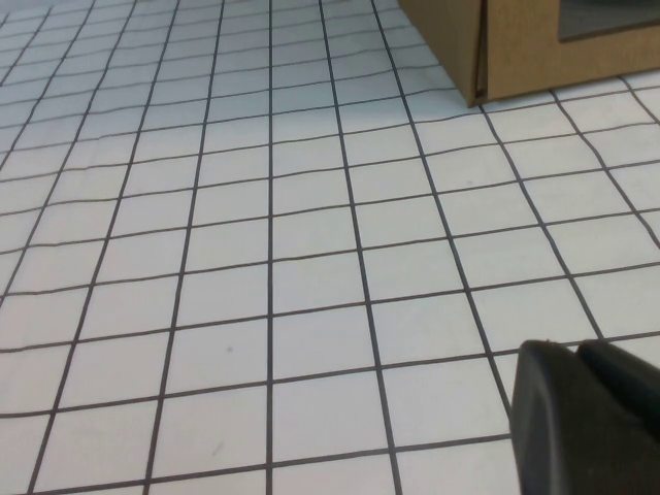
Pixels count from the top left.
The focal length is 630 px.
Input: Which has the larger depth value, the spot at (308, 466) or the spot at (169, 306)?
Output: the spot at (169, 306)
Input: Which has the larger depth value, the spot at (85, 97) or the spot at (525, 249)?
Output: the spot at (85, 97)
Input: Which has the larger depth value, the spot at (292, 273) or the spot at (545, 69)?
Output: the spot at (545, 69)
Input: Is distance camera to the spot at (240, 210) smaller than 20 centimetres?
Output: nope
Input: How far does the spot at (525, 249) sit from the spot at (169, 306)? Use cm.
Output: 18.5 centimetres
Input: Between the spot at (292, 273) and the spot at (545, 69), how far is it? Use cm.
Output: 22.3 centimetres
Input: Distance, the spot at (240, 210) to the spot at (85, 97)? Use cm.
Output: 24.2 centimetres
